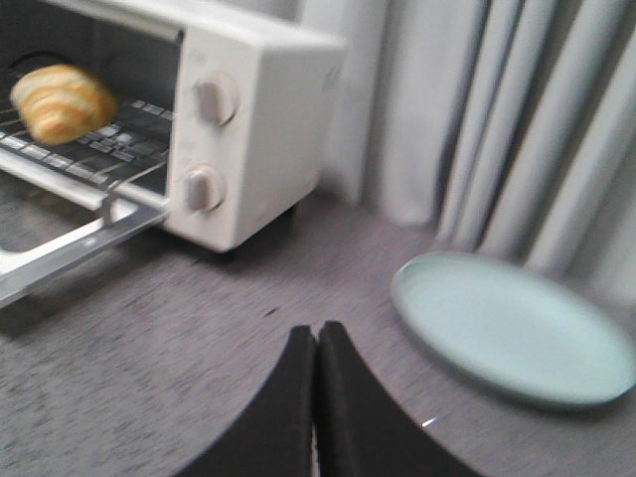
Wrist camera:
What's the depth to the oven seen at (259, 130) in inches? 15.3 inches
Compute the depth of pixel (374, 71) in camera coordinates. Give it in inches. 24.3 inches
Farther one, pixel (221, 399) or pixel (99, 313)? pixel (99, 313)
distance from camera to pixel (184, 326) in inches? 14.2 inches
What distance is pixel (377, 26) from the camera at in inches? 23.5 inches
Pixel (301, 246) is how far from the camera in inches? 20.6 inches
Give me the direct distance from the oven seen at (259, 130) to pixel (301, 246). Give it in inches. 6.6 inches
